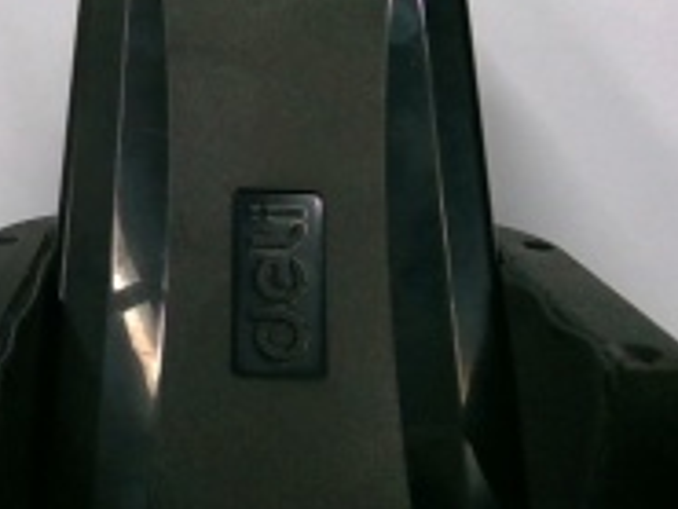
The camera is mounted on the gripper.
Tell me the distance between the camera and the spot at column 265, row 236. Report lengths in cm. Digits only.
Answer: 7.8
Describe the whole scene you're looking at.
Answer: I see a dark object up close, with a matte strip down its middle and shiny bands on either side. Dark parts that look like my gripper's fingers are at the left and right edges. The background is plain and pale grey.
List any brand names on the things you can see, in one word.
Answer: Deli
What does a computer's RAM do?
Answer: Holds data temporarily while it's in use
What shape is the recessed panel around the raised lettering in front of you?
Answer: It is a rectangle with slightly rounded corners.
